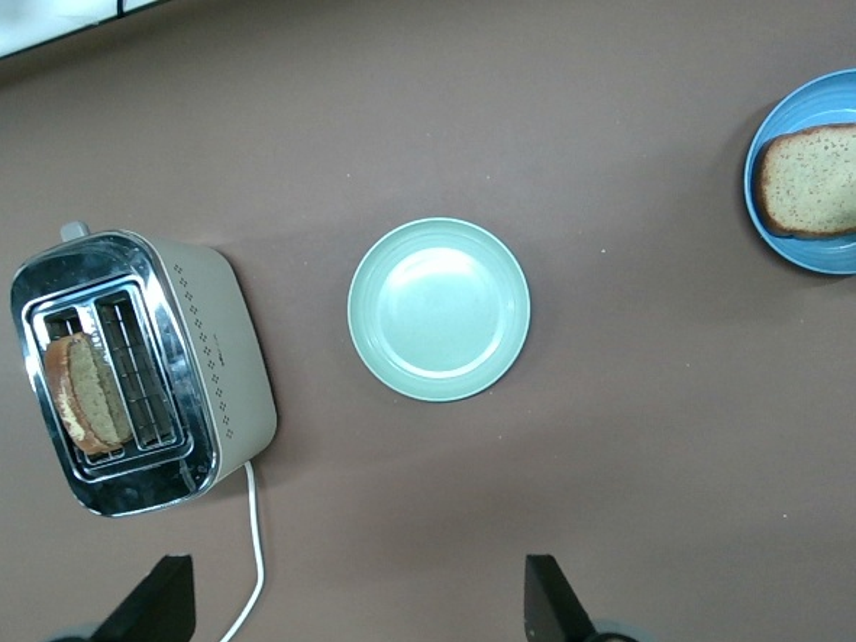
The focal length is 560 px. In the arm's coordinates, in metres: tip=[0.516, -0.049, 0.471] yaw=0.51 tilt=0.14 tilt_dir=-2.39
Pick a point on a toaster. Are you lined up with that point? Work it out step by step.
Toaster: at (158, 305)
Going straight down, the gripper lands at: (444, 358)
Error right in the image: about -0.235 m
Error up in the image: about 0.070 m
Image right, in the arm's axes = (cos(yaw), sin(yaw)) = (cos(0.51), sin(0.51)) = (0.873, 0.488)
Image up, in the arm's axes = (-sin(yaw), cos(yaw)) = (-0.488, 0.873)
Move = error right * image right + error up * image up = -0.235 * (0.873, 0.488) + 0.070 * (-0.488, 0.873) = (-0.239, -0.054) m
New position = tip + move = (0.516, -0.049) + (-0.239, -0.054) = (0.277, -0.103) m
Length of the move = sqrt((-0.239)^2 + (-0.054)^2) = 0.245 m
Lined up (within 0.02 m)? 0.245 >= 0.02, so no
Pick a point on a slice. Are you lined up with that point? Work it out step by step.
Slice: at (81, 384)
Going straight down, the gripper lands at: (444, 358)
Error right in the image: about -0.289 m
Error up in the image: about 0.005 m (as if seen from straight overhead; perspective puts the point's pixel below the landing spot)
Image right, in the arm's axes = (cos(yaw), sin(yaw)) = (cos(0.51), sin(0.51)) = (0.873, 0.488)
Image up, in the arm's axes = (-sin(yaw), cos(yaw)) = (-0.488, 0.873)
Move = error right * image right + error up * image up = -0.289 * (0.873, 0.488) + 0.005 * (-0.488, 0.873) = (-0.255, -0.137) m
New position = tip + move = (0.516, -0.049) + (-0.255, -0.137) = (0.261, -0.186) m
Length of the move = sqrt((-0.255)^2 + (-0.137)^2) = 0.289 m
Lined up (within 0.02 m)? 0.289 >= 0.02, so no
